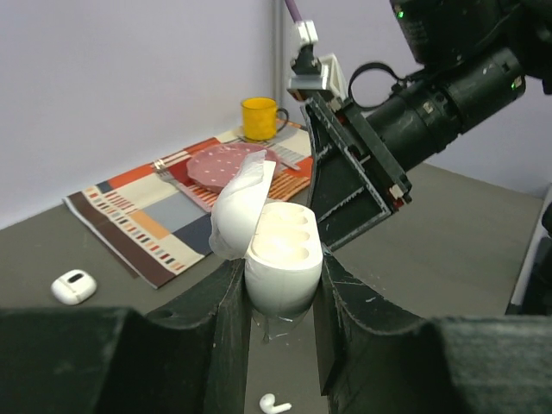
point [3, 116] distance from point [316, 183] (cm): 58
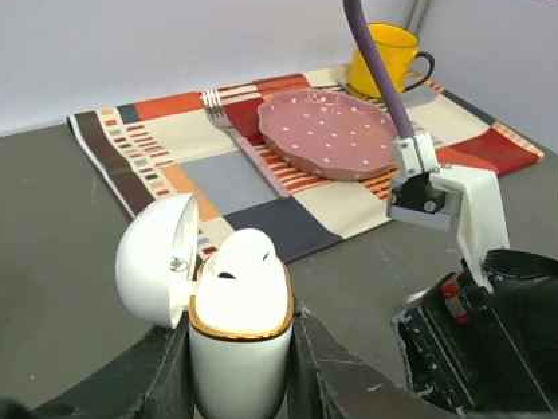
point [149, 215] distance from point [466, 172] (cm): 19
